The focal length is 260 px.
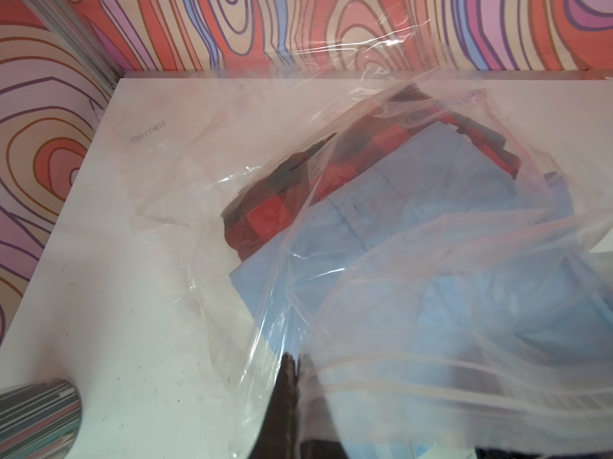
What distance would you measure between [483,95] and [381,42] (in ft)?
0.53

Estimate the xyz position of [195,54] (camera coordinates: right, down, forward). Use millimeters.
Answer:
(-192, -284, 429)

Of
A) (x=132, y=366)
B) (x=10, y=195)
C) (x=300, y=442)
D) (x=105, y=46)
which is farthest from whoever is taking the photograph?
(x=105, y=46)

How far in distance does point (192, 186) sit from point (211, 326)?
0.611 ft

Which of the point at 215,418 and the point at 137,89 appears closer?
the point at 215,418

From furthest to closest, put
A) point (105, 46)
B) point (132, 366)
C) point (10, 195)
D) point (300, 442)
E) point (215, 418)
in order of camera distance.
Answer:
point (105, 46) → point (10, 195) → point (132, 366) → point (215, 418) → point (300, 442)

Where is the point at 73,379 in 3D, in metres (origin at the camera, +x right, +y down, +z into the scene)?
(-0.276, 0.166, 0.290)

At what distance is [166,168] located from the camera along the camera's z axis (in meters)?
0.38

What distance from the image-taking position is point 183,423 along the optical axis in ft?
0.88

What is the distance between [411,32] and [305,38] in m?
0.15

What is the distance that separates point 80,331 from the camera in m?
0.31

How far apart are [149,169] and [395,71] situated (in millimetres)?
406

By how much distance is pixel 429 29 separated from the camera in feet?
1.20

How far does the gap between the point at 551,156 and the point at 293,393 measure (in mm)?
425

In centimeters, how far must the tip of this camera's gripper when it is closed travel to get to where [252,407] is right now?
22.0

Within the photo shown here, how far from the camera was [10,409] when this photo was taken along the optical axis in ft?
0.74

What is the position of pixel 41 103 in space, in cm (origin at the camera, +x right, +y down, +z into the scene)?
(-41.2, -18.3, 37.3)

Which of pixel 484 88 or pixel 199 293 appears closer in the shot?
pixel 199 293

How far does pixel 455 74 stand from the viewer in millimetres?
397

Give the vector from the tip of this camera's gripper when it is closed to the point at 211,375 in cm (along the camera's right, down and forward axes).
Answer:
(-10.1, 10.3, 18.6)

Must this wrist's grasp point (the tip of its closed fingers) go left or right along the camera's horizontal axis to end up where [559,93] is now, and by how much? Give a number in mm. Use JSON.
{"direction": "right", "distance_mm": 350}

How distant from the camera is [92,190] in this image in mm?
372

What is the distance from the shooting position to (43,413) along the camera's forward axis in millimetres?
246

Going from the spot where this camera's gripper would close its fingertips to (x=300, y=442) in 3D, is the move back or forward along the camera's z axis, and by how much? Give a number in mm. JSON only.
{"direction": "back", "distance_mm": 34}

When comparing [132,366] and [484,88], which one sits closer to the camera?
[132,366]

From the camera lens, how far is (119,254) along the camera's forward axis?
0.34 metres

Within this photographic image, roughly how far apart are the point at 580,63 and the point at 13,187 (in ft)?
2.76
